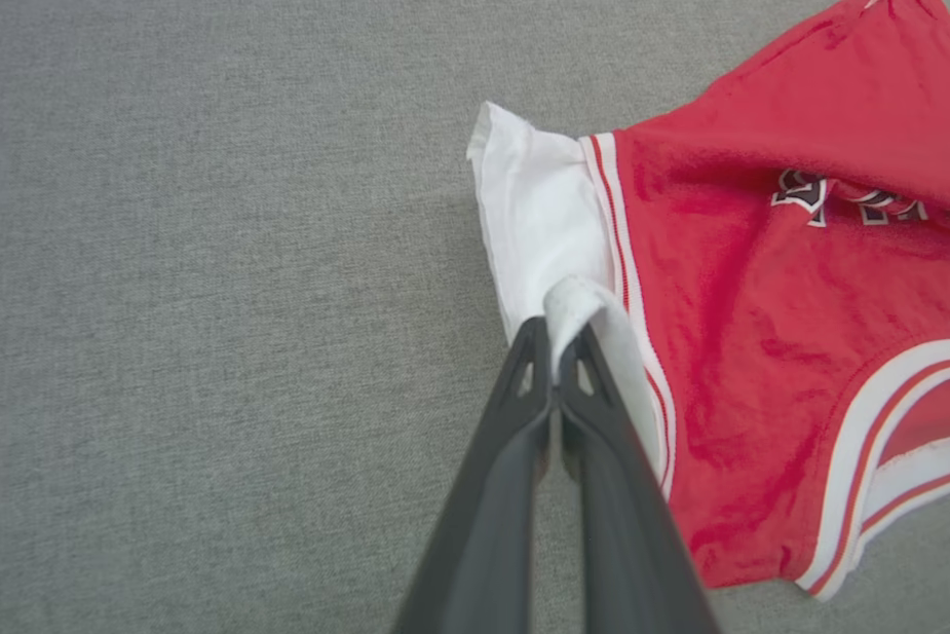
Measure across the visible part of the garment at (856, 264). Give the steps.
Actual size: about 22.9 cm
Edges: (771, 44), (945, 494)
Apparent size = sqrt((945 - 771)^2 + (494 - 44)^2) = 482 px
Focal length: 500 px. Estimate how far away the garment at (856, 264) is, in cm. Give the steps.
Distance from the camera = focal length * actual size / apparent size = 500 * 22.9 / 482 = 23.8 cm
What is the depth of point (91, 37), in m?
0.212
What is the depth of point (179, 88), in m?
0.206
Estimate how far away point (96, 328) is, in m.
0.167
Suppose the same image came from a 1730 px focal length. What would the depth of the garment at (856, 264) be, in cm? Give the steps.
Distance from the camera = focal length * actual size / apparent size = 1730 * 22.9 / 482 = 82.2 cm
